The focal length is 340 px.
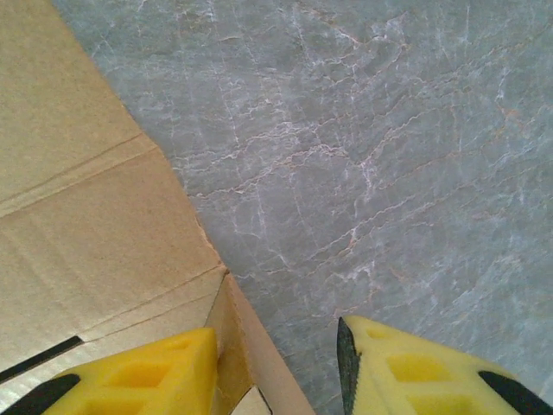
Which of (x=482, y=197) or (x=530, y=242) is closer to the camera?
(x=482, y=197)

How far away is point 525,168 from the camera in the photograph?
0.993 ft

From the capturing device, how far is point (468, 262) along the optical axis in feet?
0.96

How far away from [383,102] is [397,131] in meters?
0.02

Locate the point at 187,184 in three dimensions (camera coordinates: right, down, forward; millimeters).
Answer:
(-43, -12, 172)

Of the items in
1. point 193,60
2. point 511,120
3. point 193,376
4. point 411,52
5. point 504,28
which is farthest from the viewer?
point 511,120

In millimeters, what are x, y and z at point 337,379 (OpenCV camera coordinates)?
(48, 126, 250)

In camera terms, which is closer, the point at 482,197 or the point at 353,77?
the point at 353,77

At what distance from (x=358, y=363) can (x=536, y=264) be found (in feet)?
1.23

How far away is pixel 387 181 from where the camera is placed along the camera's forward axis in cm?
23.2

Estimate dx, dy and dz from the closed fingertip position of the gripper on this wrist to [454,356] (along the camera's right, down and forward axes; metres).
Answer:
(0.036, -0.005, -0.025)

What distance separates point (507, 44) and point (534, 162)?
113 millimetres

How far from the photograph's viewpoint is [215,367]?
0.09 meters

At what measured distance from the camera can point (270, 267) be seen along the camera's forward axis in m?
0.20

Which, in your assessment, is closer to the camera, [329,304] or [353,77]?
[353,77]

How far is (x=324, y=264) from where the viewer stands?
0.22m

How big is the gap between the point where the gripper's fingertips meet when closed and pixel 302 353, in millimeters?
151

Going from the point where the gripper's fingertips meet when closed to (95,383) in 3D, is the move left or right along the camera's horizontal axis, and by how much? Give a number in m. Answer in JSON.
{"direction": "left", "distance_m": 0.034}

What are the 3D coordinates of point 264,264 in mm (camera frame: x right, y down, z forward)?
(-4, 33, 202)

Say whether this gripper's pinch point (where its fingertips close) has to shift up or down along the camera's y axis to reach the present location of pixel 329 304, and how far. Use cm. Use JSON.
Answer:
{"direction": "down", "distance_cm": 3.1}

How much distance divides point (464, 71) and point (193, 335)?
0.854 ft

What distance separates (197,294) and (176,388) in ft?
0.16

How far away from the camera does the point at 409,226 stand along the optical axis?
9.86 inches

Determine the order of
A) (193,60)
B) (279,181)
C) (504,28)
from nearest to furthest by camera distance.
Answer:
1. (193,60)
2. (279,181)
3. (504,28)

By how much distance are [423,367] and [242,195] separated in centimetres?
13.2

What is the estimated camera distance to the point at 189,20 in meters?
0.16

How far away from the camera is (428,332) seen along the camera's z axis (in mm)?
287
